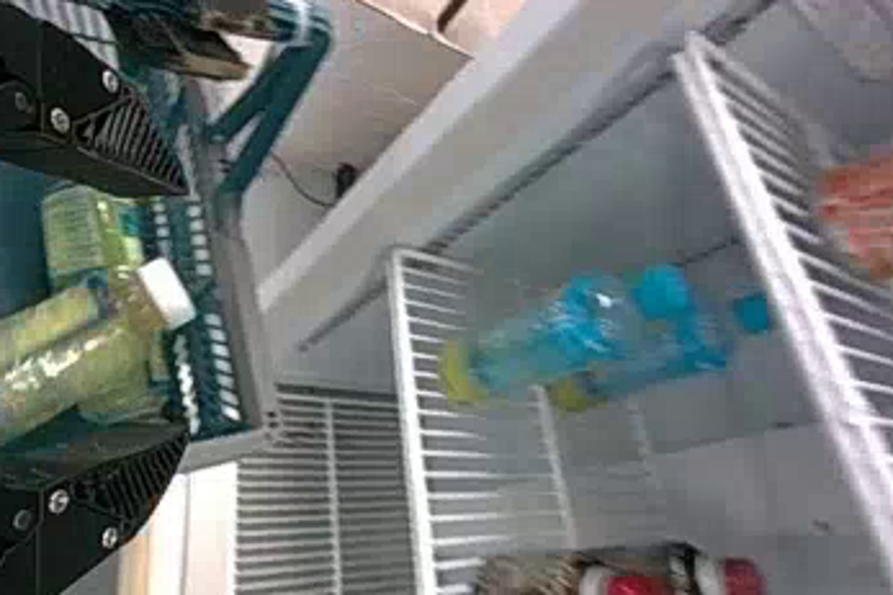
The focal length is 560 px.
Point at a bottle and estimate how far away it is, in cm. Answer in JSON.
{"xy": [582, 328], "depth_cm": 37.6}
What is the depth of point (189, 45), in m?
0.173
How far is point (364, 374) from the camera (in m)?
0.903
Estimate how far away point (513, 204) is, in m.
0.484
